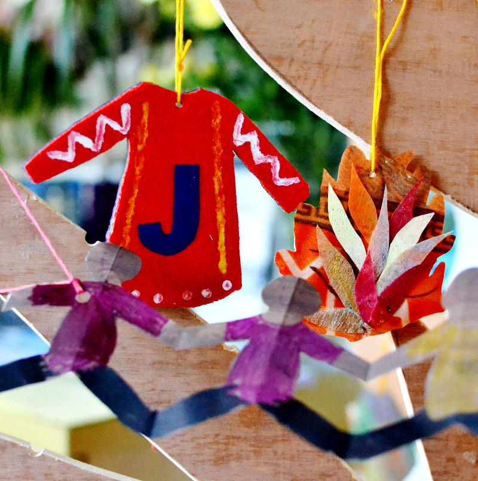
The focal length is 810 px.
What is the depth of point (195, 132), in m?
0.339
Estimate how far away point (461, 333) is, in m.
0.293
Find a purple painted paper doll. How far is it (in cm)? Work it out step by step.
Position in the image: (258, 357)
Edge pixels: (149, 428), (319, 305)
Size in the image = √((319 − 149)² + (428 − 305)²) = 210 px
Real size ≈ 7.8 cm
Distance = focal length × real size / size in the image = 810 × 7.8 / 210 = 30.1 cm
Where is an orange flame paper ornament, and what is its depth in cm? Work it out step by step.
Position in the image: (370, 247)
Edge pixels: (354, 340), (386, 159)
Size in the image = √((386 − 354)² + (340 − 159)²) = 184 px
Real size ≈ 7.8 cm
Distance = focal length × real size / size in the image = 810 × 7.8 / 184 = 34.3 cm
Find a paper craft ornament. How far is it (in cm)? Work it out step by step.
Position in the image: (175, 185)
Edge pixels: (113, 99), (240, 285)
Size in the image = √((240 − 113)² + (285 − 99)²) = 225 px
Real size ≈ 9.4 cm
Distance = focal length × real size / size in the image = 810 × 9.4 / 225 = 33.8 cm
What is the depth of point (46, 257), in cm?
34.6
